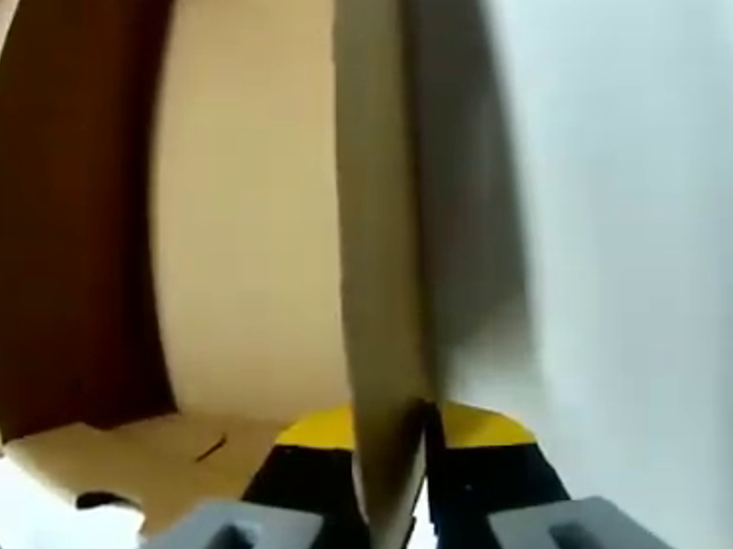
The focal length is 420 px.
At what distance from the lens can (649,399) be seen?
126 millimetres

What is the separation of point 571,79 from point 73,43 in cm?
23.8

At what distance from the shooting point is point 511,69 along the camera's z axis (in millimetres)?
136

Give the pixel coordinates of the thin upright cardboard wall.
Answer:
(372,141)

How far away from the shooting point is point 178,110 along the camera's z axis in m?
0.183

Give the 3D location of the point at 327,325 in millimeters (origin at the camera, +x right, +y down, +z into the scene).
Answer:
(-15, 20, 163)

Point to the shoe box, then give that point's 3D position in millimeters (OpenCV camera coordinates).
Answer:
(231, 141), at (-62, -58, 173)

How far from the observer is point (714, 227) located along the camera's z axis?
0.374 ft

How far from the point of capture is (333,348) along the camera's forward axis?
163 mm

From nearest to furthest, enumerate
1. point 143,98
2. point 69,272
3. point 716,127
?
point 716,127, point 69,272, point 143,98

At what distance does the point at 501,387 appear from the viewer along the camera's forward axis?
0.144 m

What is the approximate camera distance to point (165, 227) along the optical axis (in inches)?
7.42

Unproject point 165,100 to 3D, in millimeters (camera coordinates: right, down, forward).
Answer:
(-109, -88, 186)

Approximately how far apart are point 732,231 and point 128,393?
0.943 feet

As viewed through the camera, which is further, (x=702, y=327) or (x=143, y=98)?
(x=143, y=98)

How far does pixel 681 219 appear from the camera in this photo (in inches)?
4.68

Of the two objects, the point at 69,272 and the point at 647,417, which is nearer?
the point at 647,417

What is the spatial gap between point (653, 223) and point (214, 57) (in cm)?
20.8
